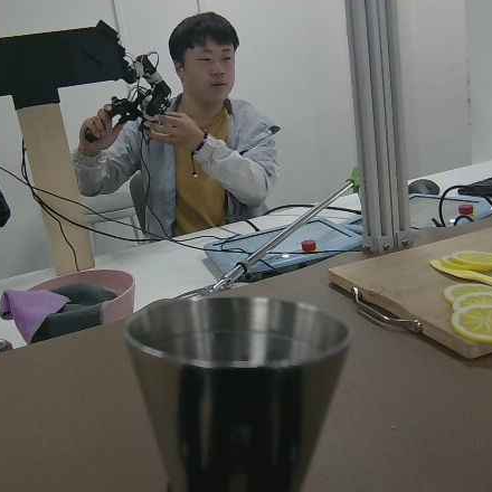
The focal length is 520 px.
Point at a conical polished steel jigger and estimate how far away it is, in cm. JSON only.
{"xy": [238, 374], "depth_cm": 18.4}
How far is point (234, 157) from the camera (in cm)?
139.4
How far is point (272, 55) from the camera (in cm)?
272.9
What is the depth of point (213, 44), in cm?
145.3
